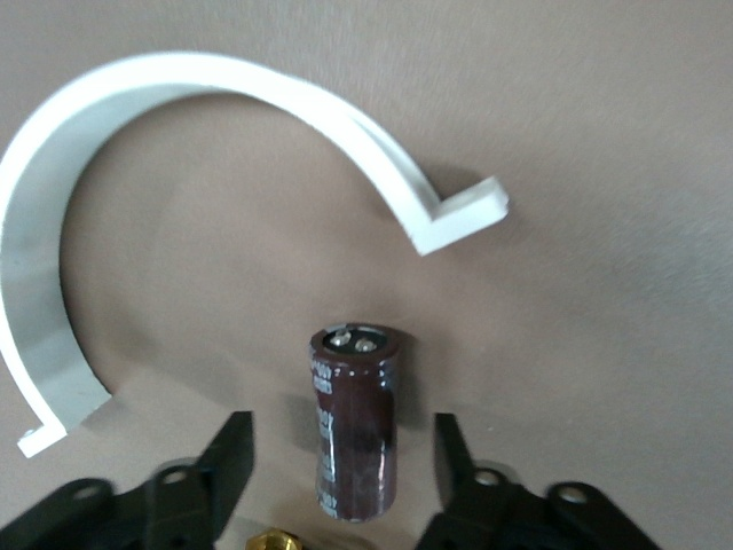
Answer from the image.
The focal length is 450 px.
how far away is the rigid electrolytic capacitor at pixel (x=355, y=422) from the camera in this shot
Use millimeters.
139
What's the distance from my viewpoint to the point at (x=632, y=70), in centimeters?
12.2
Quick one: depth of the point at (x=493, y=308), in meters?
0.149
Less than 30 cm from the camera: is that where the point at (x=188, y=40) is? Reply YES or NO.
YES.
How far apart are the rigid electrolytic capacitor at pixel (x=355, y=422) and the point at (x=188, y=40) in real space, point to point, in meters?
0.130
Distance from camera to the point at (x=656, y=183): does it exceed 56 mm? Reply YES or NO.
YES.
